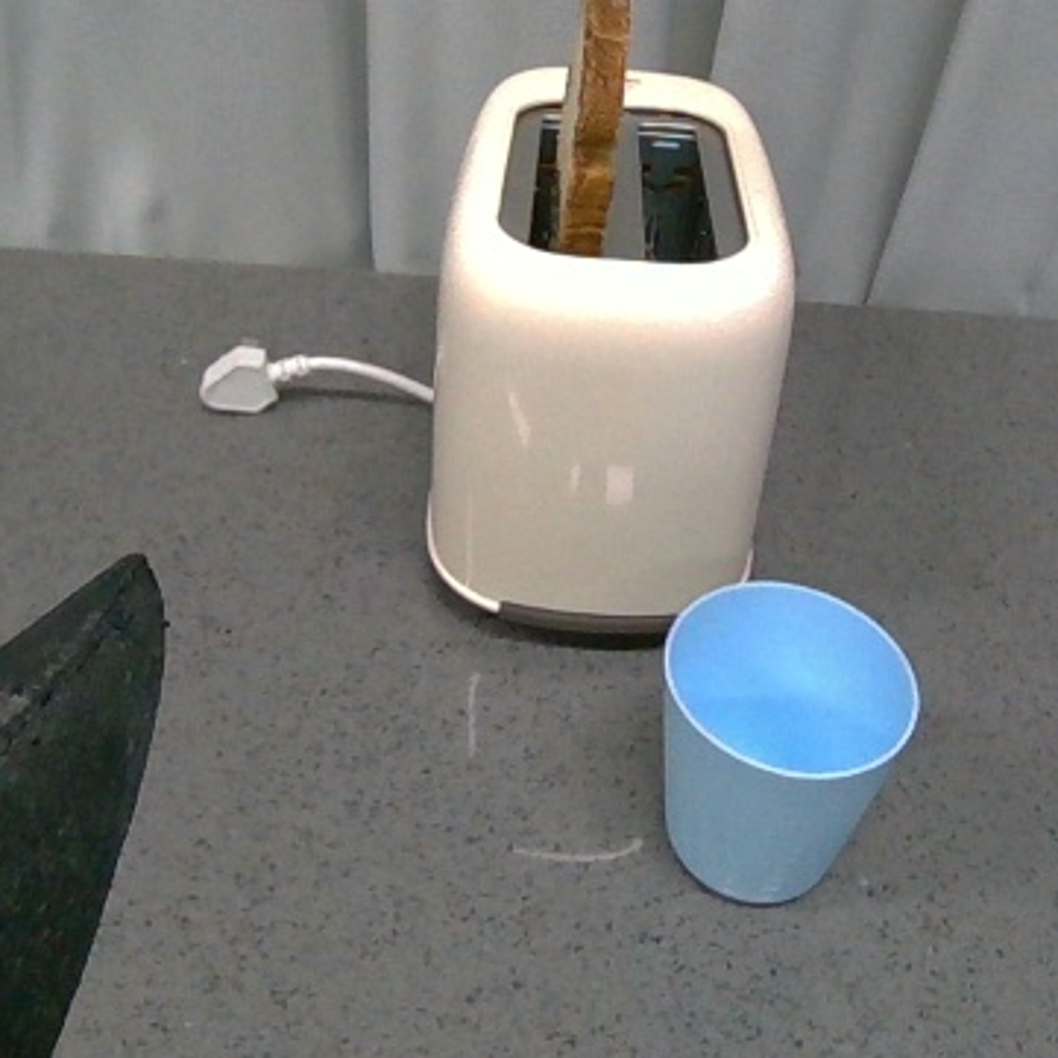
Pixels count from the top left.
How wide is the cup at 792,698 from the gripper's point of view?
0.07 metres.

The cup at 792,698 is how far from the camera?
0.41 metres.

